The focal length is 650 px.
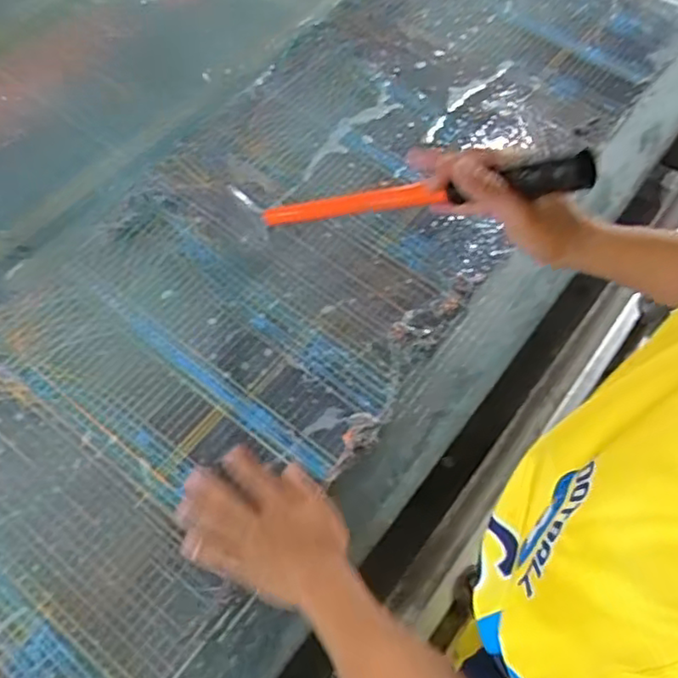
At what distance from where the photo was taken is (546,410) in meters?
0.698

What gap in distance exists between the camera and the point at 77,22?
3.357 ft

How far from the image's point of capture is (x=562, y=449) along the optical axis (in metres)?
0.353

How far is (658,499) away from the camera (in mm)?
236

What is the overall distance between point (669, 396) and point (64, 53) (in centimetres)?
102.1

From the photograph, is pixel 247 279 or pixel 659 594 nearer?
pixel 659 594

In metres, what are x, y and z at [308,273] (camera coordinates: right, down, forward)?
(-0.037, -0.080, 0.783)

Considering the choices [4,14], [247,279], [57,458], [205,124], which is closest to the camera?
[57,458]

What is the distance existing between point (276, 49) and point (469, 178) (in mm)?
621

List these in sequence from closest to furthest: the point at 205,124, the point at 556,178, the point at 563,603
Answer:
the point at 563,603 → the point at 556,178 → the point at 205,124

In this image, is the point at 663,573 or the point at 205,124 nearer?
the point at 663,573

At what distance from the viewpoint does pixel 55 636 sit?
23.13 inches

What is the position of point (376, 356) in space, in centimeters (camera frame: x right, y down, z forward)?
(4.3, 2.0, 73.6)

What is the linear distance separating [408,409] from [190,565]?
0.273 m

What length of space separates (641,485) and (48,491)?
23.01 inches

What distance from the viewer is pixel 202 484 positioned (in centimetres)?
65.1

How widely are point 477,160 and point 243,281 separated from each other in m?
0.384

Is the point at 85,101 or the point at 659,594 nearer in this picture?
the point at 659,594

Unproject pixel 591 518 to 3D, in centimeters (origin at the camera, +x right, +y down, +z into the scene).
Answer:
(10.2, 7.3, 26.2)

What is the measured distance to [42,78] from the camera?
969 millimetres

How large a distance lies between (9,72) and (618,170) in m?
0.898

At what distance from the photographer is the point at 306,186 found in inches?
33.69

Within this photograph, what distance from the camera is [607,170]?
882mm
